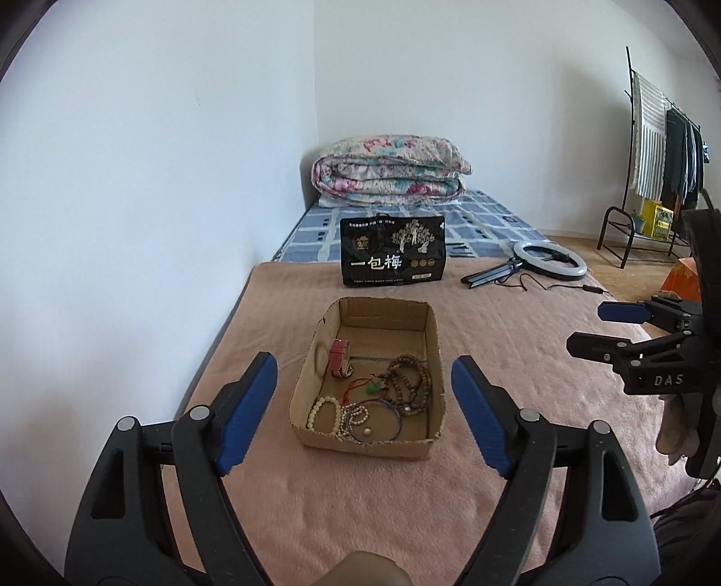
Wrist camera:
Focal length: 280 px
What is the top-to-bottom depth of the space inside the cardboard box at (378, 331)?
about 0.056 meters
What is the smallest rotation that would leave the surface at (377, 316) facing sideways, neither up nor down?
about 11 deg
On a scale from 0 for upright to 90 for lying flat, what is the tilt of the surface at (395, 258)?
about 18 deg
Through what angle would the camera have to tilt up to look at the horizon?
about 33 deg
